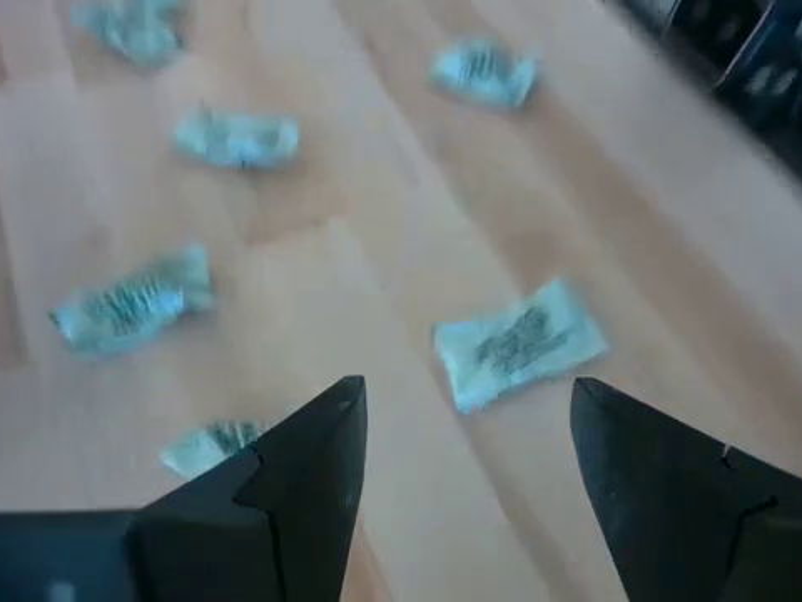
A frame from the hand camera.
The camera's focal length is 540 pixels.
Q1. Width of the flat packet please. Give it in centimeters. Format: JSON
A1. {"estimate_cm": 3.0}

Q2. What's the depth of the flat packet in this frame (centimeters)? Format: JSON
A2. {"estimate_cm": 19.9}

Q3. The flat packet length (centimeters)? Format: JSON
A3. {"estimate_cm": 5.9}

